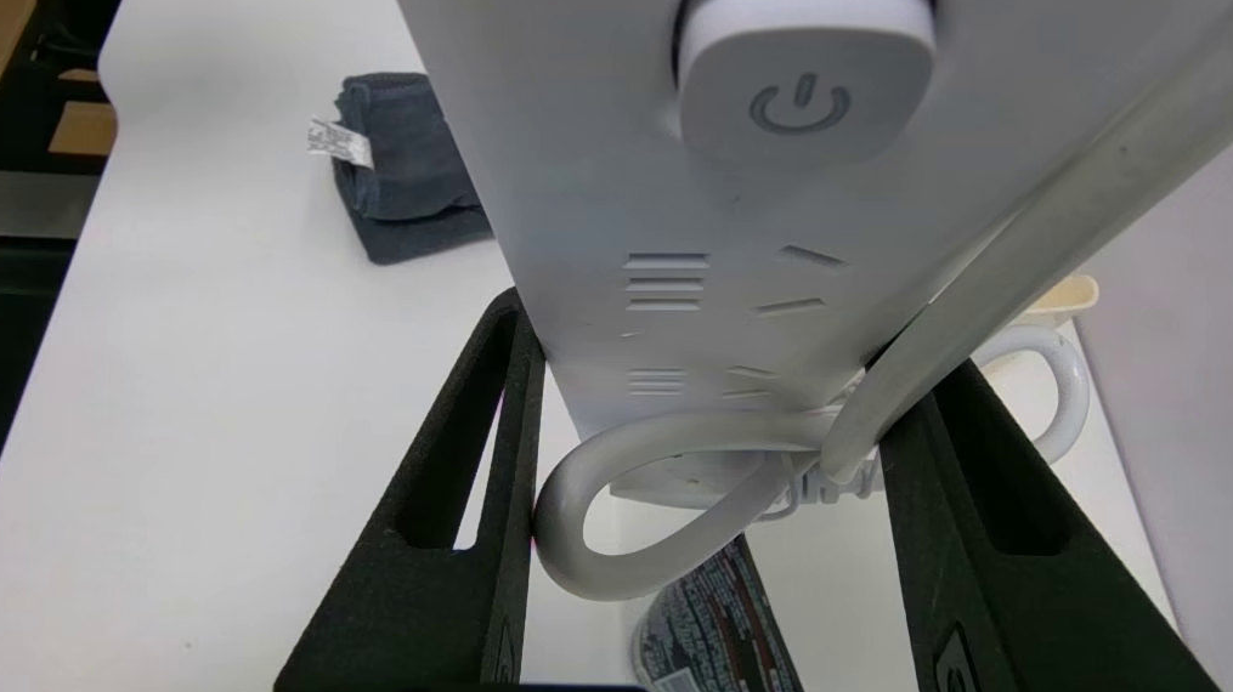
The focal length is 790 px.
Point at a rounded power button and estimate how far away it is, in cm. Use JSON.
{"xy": [806, 39], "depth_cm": 5.4}
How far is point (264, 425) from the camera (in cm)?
37.8
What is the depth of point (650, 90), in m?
0.064
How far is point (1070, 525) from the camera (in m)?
0.087
